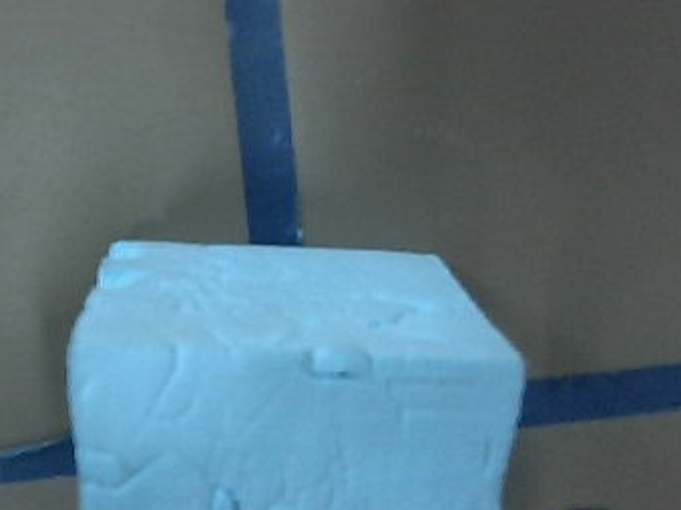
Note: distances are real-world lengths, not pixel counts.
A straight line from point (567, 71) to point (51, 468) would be 0.125 m long.
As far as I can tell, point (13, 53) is 0.161 m from the camera.
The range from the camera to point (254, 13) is 0.164 m.
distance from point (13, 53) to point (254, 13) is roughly 0.044 m
